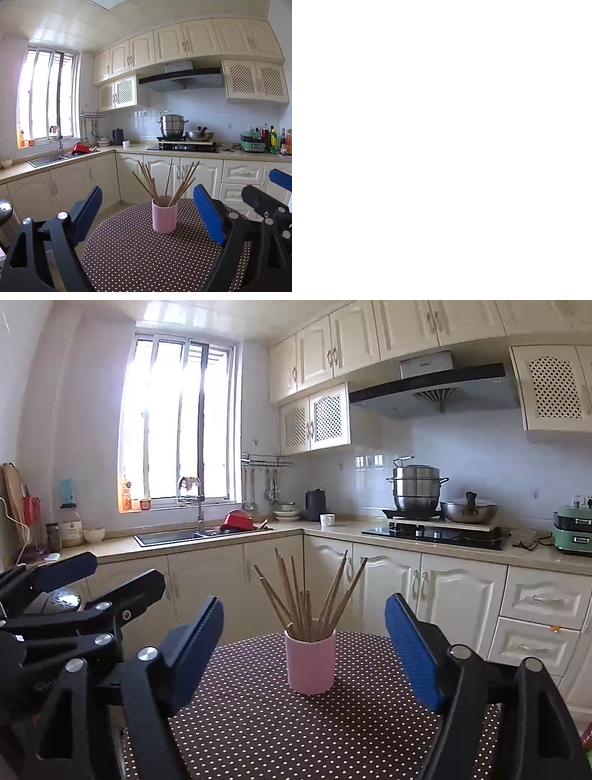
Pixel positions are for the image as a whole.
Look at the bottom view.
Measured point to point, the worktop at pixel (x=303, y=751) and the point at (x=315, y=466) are ninety inches apart.
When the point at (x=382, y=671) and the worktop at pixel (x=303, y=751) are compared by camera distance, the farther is the point at (x=382, y=671).
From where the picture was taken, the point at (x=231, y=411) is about seventy-nine inches away.
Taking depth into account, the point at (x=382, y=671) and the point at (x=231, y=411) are eighty-four inches apart.
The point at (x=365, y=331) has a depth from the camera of fifty inches.
